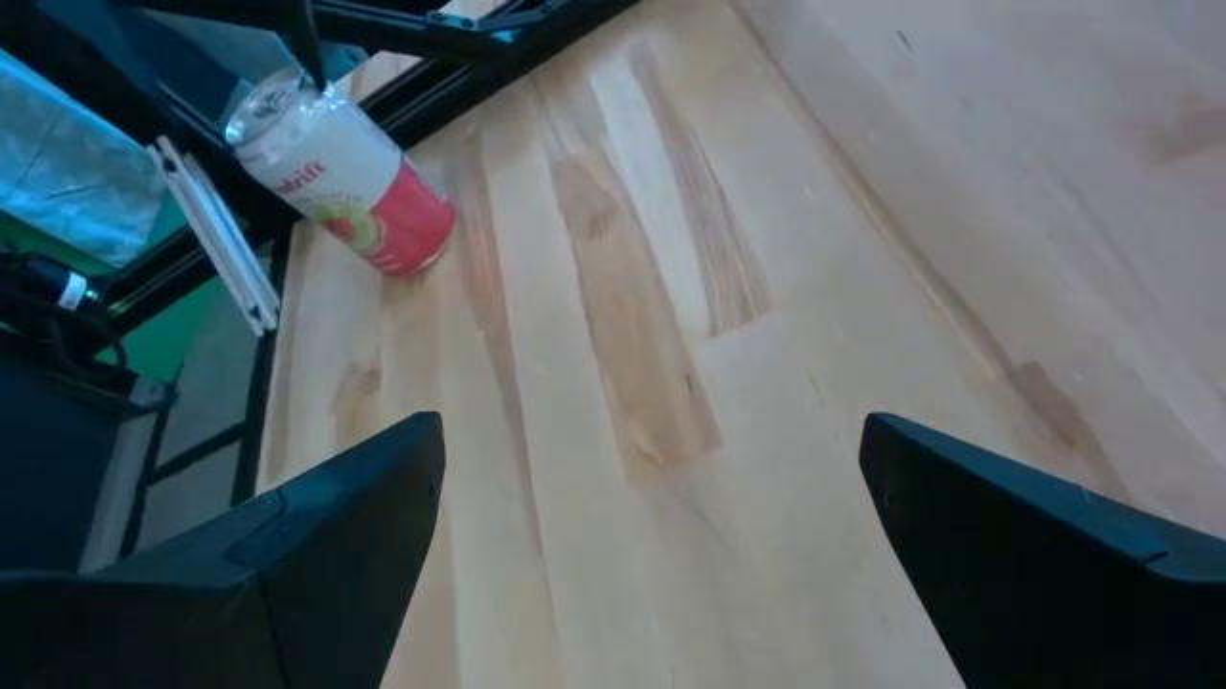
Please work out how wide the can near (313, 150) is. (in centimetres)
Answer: 6.2
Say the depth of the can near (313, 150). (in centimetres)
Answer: 31.6
